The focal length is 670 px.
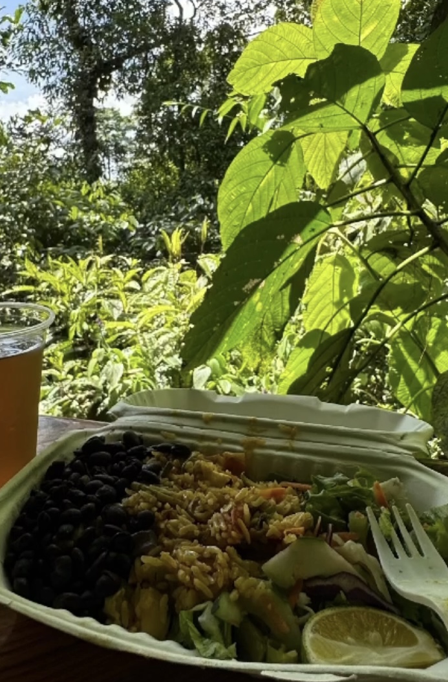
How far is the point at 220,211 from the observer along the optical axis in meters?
0.87

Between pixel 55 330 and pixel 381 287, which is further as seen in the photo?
pixel 55 330

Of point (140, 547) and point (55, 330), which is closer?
point (140, 547)

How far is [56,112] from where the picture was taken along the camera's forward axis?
500 cm

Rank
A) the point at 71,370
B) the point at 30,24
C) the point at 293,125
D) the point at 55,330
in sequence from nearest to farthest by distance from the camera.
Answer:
the point at 293,125 < the point at 71,370 < the point at 55,330 < the point at 30,24

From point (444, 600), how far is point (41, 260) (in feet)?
10.5

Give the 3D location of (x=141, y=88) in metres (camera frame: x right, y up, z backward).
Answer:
(-0.65, 2.01, -5.17)

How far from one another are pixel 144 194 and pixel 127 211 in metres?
0.86

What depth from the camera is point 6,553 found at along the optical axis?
18.1 inches

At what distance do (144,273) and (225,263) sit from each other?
1.83m

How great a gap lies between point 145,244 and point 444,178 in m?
3.46

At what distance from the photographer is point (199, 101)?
16.6 feet

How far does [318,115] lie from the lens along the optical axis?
754 mm

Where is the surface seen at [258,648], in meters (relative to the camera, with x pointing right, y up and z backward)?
(0.02, -0.18, -0.41)

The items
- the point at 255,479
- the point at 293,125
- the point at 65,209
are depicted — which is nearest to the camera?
the point at 255,479

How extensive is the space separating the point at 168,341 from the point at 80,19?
13.3ft

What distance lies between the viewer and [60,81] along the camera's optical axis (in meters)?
5.10

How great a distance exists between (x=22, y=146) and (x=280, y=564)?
3.65 m

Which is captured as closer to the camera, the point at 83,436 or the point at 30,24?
the point at 83,436

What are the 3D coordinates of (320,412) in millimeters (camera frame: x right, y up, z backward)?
(90, -65, -649)

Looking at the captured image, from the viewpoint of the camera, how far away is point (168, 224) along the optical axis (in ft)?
14.6

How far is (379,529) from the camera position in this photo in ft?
1.57

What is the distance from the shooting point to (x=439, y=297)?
88 centimetres
